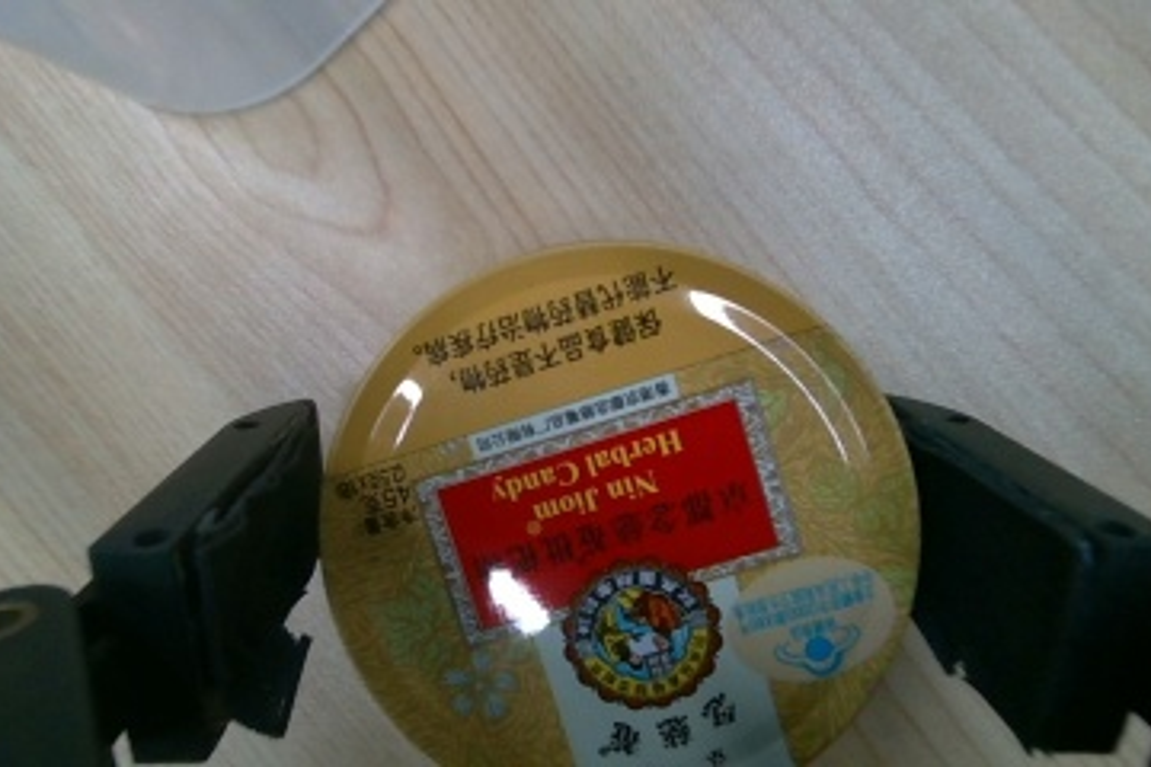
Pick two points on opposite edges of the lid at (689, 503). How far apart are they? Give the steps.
True size ~ 6.0 cm
Edges: (327, 503), (912, 503)
Size in pixels = 912 - 327 = 585 px
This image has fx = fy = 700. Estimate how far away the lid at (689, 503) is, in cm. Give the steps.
Depth = focal length * true size / size in pixels = 700 * 6.0 / 585 = 7.2 cm
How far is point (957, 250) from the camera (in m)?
0.097
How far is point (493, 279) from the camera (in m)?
0.081
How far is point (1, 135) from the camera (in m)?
0.108
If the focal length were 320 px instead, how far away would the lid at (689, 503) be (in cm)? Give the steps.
Depth = focal length * true size / size in pixels = 320 * 6.0 / 585 = 3.3 cm
